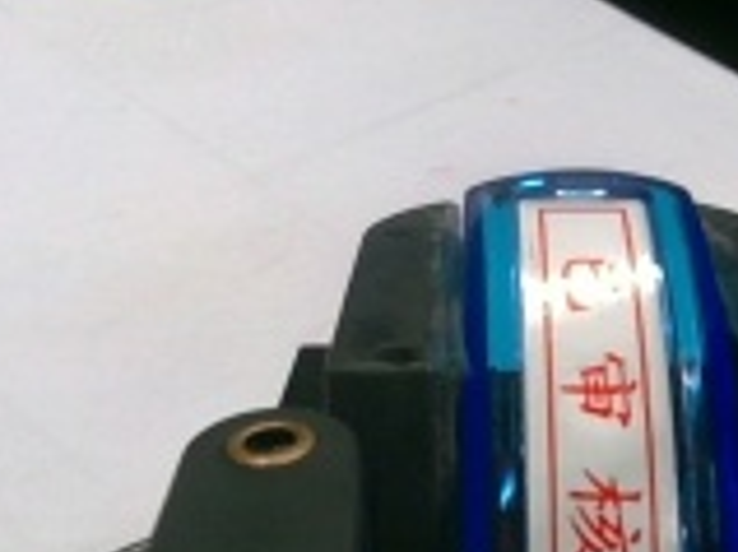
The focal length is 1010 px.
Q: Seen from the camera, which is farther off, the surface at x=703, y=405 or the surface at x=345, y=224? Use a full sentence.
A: Of the surface at x=703, y=405 and the surface at x=345, y=224, the more distant from the viewpoint is the surface at x=345, y=224.
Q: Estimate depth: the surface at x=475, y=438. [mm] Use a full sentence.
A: In camera coordinates, the surface at x=475, y=438 has a depth of 86 mm.
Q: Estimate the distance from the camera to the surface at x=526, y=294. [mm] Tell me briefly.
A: The surface at x=526, y=294 is at a depth of 92 mm.
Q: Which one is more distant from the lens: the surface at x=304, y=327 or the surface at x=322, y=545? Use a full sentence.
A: Measured from the camera, the farther of the surface at x=304, y=327 and the surface at x=322, y=545 is the surface at x=304, y=327.
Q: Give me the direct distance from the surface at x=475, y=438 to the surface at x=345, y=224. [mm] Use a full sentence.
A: The actual distance between the surface at x=475, y=438 and the surface at x=345, y=224 is close to 256 mm.
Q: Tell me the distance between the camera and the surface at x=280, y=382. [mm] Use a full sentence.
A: In this image, the depth of the surface at x=280, y=382 is roughly 277 mm.
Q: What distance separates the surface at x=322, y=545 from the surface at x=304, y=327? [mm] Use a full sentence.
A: In the real scene, the surface at x=322, y=545 and the surface at x=304, y=327 are separated by 231 mm, point to point.
